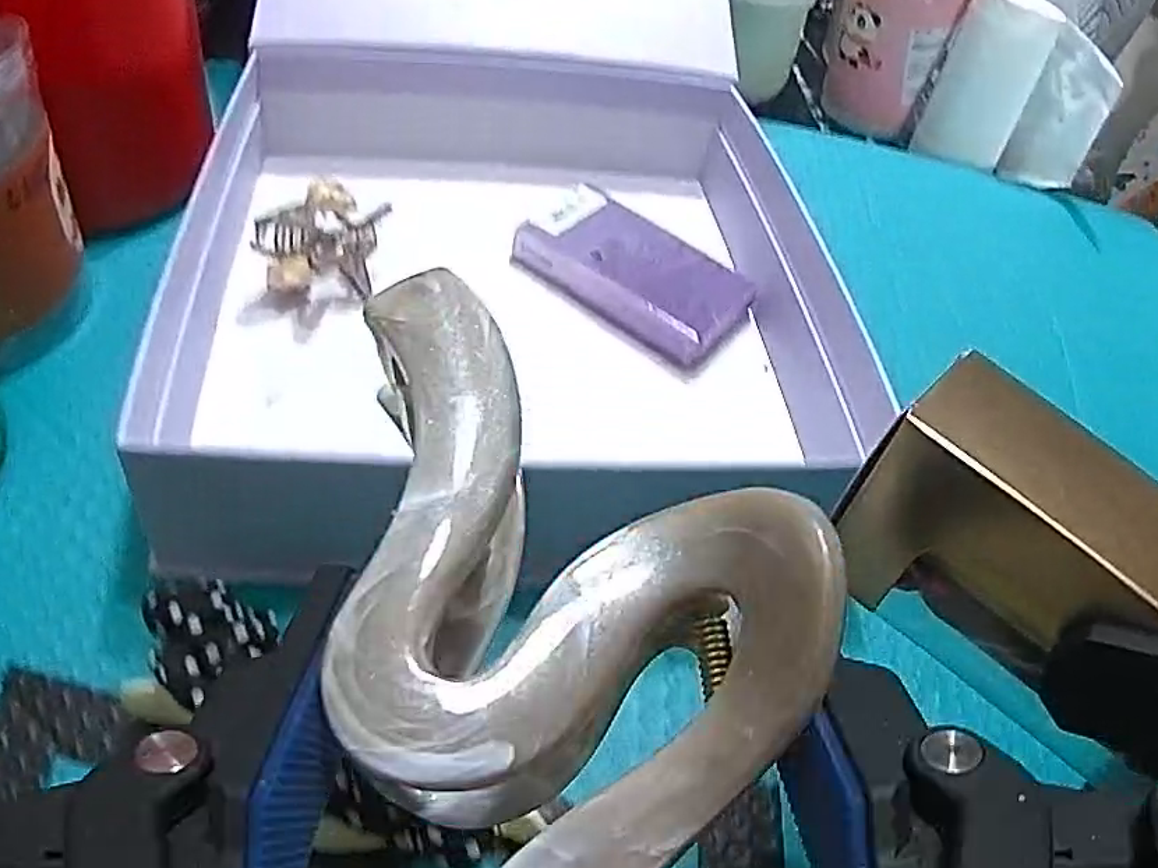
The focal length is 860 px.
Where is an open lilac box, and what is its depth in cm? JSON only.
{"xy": [670, 430], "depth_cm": 30.0}
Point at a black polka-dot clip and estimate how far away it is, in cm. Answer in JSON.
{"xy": [191, 634], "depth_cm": 17.9}
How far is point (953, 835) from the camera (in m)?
0.064
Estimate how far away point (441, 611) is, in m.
0.096
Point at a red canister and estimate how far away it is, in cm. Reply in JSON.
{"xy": [94, 34], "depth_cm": 27.2}
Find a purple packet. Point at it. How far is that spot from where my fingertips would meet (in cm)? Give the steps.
Where the fingertips would meet: pixel (546, 585), depth ≈ 13.1 cm
Purple packet: pixel (638, 285), depth ≈ 32.7 cm
Ahead = object depth - fingertip depth = 32.7 - 13.1 = 19.6 cm
Right of the fingertips ≈ 3.5 cm
Down from the fingertips ≈ -6.4 cm
Distance = √(ahead² + right² + down²) = √(19.6² + 3.5² + (-6.4)²) = 20.9 cm
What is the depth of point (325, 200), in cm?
31.0
